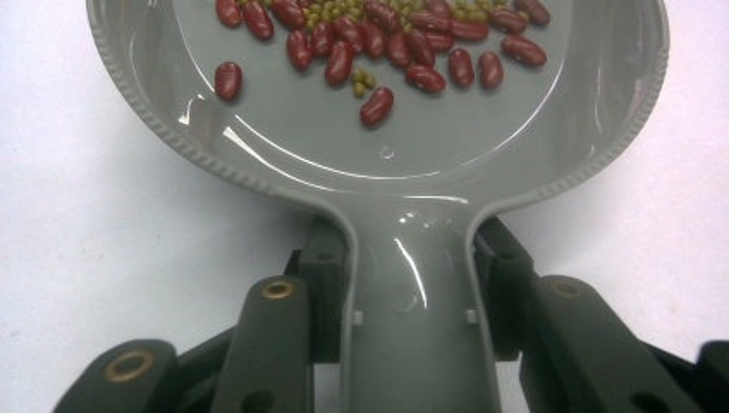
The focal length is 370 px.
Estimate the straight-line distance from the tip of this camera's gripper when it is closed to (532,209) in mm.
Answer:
62

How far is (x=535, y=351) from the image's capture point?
6.6cm

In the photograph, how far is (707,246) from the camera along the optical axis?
141 mm

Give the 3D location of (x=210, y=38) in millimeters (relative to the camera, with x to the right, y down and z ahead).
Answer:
(-48, -52, 115)

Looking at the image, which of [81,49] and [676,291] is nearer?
[676,291]

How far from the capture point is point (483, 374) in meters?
0.067

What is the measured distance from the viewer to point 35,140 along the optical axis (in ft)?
0.452

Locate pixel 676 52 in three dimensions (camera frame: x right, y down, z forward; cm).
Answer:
(16.4, -8.1, 19.5)

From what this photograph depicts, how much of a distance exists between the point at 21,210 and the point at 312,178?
4.12 inches

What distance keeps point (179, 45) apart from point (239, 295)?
3.06 inches

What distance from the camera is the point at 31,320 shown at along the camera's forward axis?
0.109 metres

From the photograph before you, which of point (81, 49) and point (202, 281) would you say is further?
point (81, 49)

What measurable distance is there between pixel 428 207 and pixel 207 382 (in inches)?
2.33

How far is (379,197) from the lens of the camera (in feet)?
0.314

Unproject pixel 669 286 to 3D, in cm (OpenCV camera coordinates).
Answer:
(10.9, 2.8, 13.2)

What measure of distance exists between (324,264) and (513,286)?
0.126ft

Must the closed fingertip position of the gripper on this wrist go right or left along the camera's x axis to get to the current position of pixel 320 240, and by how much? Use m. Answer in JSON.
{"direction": "left", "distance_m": 0.019}

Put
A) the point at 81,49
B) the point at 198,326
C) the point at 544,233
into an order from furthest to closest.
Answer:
1. the point at 81,49
2. the point at 544,233
3. the point at 198,326

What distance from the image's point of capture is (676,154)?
0.162 m

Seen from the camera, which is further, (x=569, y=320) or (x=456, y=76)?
(x=456, y=76)

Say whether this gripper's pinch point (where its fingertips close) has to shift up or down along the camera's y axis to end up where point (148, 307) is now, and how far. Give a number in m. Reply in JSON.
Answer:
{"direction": "down", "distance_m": 0.023}

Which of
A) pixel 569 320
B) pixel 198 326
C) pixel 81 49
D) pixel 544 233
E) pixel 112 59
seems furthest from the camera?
pixel 81 49

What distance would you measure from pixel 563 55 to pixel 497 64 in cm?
2.8

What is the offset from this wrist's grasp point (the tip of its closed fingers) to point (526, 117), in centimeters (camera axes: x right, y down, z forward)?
(4.2, -3.6, 0.6)

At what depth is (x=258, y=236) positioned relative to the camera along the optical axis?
0.126 m

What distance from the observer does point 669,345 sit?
0.122m

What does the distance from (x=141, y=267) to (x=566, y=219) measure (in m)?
0.151
